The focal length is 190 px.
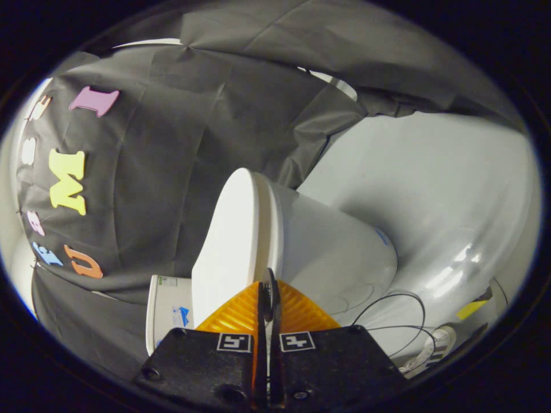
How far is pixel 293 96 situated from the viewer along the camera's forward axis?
72.2 centimetres

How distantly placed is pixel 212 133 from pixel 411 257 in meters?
0.948

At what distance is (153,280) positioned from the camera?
481 millimetres

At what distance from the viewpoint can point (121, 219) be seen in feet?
2.454

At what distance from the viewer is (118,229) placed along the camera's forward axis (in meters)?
0.756

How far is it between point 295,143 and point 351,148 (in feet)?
1.025

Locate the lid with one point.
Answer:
(227, 241)

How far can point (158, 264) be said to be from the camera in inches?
38.03

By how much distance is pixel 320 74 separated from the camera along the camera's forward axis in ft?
2.727

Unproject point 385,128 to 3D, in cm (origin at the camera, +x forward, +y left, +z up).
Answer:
(55.2, -42.4, 34.1)

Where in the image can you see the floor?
[442,189]

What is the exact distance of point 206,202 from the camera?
3.102 ft

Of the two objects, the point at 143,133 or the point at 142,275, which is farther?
the point at 142,275

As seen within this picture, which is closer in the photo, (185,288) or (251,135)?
(185,288)

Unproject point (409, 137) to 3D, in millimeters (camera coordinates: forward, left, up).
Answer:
(441, -439, 258)

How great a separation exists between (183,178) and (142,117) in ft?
1.418

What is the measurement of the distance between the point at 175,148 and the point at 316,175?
0.728 metres

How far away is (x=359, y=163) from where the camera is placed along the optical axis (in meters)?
0.665

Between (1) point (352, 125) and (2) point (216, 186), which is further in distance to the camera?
(2) point (216, 186)
